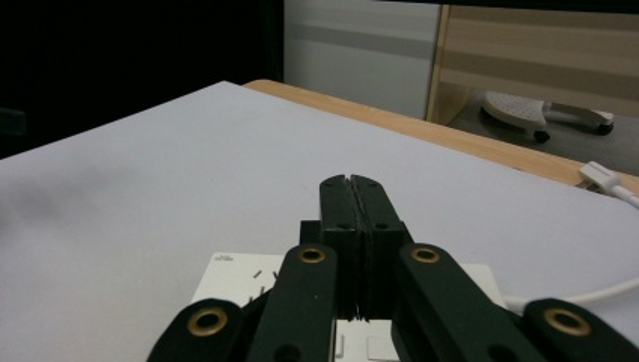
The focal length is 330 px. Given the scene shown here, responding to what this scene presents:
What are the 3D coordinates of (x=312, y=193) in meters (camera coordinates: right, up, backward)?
(-0.007, -0.014, -0.358)

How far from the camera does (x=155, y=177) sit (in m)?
0.40

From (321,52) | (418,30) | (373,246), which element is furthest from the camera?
(321,52)

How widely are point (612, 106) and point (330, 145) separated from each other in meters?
1.26

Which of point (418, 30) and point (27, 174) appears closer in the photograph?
point (27, 174)

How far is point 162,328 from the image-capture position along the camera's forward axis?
237 millimetres

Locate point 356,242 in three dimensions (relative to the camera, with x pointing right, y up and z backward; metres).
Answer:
(0.009, -0.015, -0.080)

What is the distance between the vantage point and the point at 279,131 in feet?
1.58

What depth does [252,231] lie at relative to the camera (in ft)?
1.03

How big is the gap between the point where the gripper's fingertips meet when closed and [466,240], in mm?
223

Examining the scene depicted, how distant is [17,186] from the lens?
0.40 meters

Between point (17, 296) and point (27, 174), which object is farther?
point (27, 174)

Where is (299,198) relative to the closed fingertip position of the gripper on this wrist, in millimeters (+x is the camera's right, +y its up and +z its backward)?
(-30, -12, -240)

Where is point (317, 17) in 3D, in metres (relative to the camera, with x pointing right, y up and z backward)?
(-0.008, 0.791, -1.581)

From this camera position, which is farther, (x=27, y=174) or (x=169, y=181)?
(x=27, y=174)

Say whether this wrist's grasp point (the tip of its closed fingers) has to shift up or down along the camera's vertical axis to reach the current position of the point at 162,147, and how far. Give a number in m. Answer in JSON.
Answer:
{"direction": "up", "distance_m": 0.054}

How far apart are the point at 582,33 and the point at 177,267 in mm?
1424

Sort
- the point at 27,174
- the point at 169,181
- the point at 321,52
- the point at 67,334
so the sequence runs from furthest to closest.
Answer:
the point at 321,52, the point at 27,174, the point at 169,181, the point at 67,334

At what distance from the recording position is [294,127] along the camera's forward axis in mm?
491

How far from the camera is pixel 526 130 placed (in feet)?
5.40

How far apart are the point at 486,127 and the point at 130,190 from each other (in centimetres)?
176.3

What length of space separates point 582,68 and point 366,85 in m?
0.84

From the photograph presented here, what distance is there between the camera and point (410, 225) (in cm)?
31.0

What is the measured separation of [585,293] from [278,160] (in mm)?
324

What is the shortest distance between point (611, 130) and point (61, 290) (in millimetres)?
2137

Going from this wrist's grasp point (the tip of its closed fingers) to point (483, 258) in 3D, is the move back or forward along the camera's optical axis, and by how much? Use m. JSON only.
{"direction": "forward", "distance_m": 0.162}

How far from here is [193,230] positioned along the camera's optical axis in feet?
1.05
